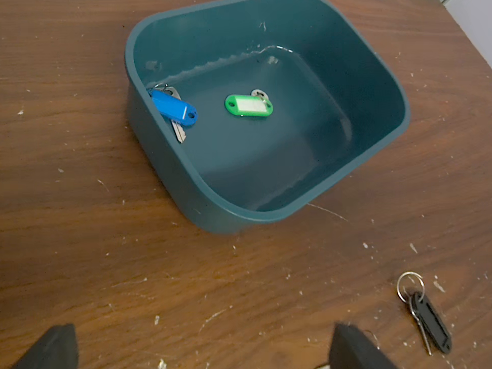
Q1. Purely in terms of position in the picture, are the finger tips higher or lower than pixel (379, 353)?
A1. higher

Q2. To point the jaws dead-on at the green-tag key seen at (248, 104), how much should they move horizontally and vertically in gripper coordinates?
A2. right by 0.049 meters, down by 0.035 meters

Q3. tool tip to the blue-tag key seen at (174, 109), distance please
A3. 0.212 meters

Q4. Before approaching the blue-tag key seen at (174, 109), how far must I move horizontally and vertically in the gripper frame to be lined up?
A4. left by 0.019 meters, down by 0.026 meters

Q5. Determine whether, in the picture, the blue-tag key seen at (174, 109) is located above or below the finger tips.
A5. above

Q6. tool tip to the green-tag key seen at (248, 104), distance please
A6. 0.252 meters

